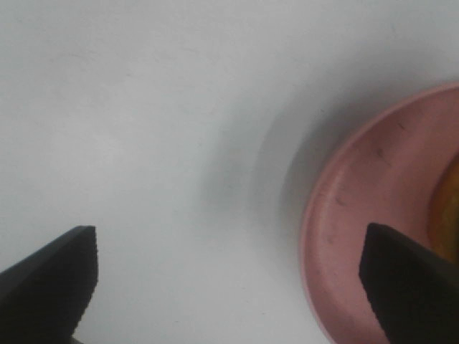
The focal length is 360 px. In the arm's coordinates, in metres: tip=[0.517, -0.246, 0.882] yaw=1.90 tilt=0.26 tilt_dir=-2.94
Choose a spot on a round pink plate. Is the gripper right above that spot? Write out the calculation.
Round pink plate: at (358, 216)
Spot straight below the gripper: (220, 192)
Error right in the image ≈ 0.087 m
Error up in the image ≈ -0.015 m
Image right, in the arm's axes = (cos(yaw), sin(yaw)) = (cos(1.90), sin(1.90)) = (-0.323, 0.946)
Image up, in the arm's axes = (-sin(yaw), cos(yaw)) = (-0.946, -0.323)
Move = error right × image right + error up × image up = 0.087 × (-0.323, 0.946) + (-0.015) × (-0.946, -0.323) = (-0.014, 0.087) m
New position = tip + move = (0.517, -0.246) + (-0.014, 0.087) = (0.503, -0.159) m
Length of the move = √((-0.014)² + 0.087²) = 0.088 m
Lined up (within 0.02 m)? 0.088 ≥ 0.02, so no
